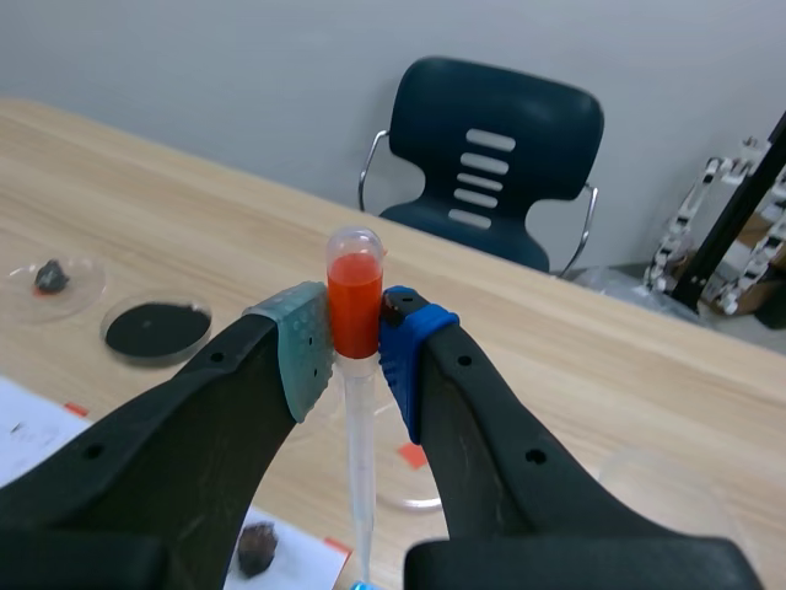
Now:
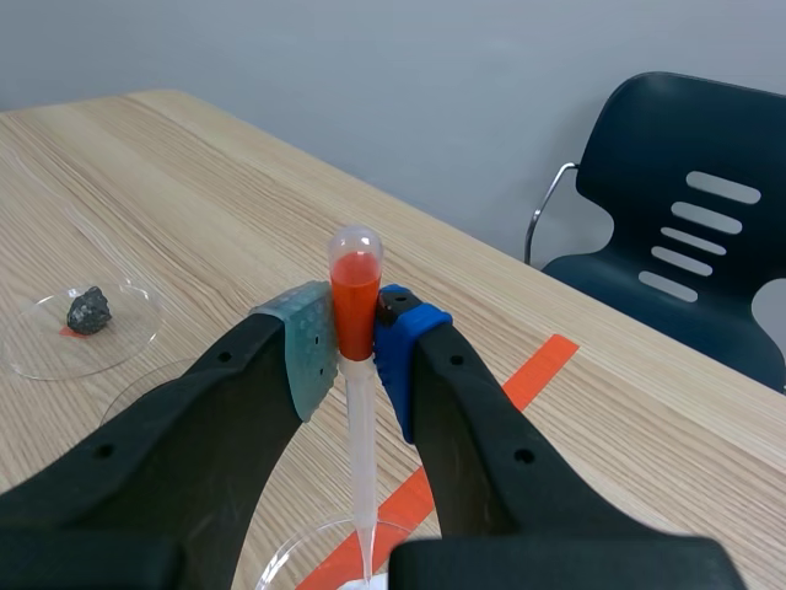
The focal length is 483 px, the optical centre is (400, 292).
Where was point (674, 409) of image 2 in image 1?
[442, 275]
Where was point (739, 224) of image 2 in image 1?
[507, 165]
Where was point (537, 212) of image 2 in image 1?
[363, 173]
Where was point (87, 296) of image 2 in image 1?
[50, 266]
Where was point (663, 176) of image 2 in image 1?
[450, 135]
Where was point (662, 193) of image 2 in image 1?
[452, 148]
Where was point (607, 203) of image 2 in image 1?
[416, 160]
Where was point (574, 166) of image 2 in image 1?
[385, 133]
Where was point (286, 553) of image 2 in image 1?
hidden
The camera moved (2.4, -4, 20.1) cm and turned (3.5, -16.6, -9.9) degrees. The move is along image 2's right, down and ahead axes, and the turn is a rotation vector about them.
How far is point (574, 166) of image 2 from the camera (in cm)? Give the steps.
Same point in image 1: (385, 133)
Lens distortion: small
With the camera's turn undone = (385, 133) rotated by (-3.5, 16.6, 9.9) degrees = (552, 171)
Shift in x = 552 - 574 = -22 px
Pixels from centre = 552 - 400 = 152 px
Depth = (focal length · move right - pixels from centre · move ahead) / shift = (483 · 2.4 - 152 · 20.1) / (-22) = (1159.2 - 3055.2) / (-22) = -1896 / (-22) = 86.2 cm
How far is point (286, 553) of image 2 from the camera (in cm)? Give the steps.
Same point in image 1: hidden, so can't triangulate
Depth by eye ≈ 21.3 cm
